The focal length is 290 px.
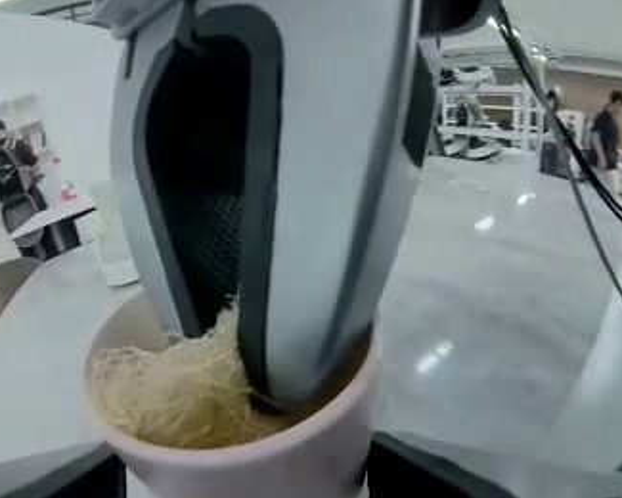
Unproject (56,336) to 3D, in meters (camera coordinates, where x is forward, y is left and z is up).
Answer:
(0.205, 0.247, -0.079)

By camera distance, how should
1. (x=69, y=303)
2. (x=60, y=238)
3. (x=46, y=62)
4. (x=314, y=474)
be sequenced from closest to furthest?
(x=314, y=474)
(x=69, y=303)
(x=60, y=238)
(x=46, y=62)

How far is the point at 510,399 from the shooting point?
0.143m

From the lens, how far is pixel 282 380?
6.3cm

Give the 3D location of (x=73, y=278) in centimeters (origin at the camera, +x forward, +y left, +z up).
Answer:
(33.3, 34.5, -3.3)

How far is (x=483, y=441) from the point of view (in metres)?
0.122

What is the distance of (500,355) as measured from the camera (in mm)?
174

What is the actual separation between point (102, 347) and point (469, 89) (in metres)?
3.498

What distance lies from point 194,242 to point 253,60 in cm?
5.5

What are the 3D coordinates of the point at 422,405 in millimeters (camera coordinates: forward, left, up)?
(145, -65, -83)

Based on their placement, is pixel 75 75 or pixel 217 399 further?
pixel 75 75

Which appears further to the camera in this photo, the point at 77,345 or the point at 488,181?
the point at 488,181

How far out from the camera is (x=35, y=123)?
2.029 metres

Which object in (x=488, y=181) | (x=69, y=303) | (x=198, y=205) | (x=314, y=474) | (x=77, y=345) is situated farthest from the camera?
(x=488, y=181)

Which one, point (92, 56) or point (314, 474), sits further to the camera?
point (92, 56)

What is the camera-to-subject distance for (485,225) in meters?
0.373

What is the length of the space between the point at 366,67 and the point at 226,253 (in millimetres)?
67

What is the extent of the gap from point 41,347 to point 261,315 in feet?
0.933

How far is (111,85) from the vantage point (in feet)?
8.225

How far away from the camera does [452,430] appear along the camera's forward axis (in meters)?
0.130

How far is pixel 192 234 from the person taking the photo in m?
0.088

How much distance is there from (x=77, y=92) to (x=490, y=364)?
367.5 centimetres

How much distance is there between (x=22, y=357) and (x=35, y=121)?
11.016 ft
